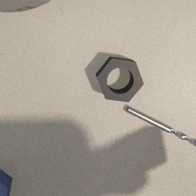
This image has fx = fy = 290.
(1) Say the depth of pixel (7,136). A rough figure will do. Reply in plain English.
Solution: 0.15 meters from the camera.
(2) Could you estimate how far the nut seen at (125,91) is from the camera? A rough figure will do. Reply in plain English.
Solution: About 0.14 meters from the camera.
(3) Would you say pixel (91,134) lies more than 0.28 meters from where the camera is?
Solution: no
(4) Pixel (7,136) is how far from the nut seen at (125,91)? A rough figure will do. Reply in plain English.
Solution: I get 0.06 meters.
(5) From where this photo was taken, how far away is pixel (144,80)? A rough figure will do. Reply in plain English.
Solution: Estimated at 0.14 meters.
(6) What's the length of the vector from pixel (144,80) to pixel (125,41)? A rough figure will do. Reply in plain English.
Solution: ~0.02 meters
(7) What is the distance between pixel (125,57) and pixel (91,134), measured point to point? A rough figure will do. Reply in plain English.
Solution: I get 0.04 meters.
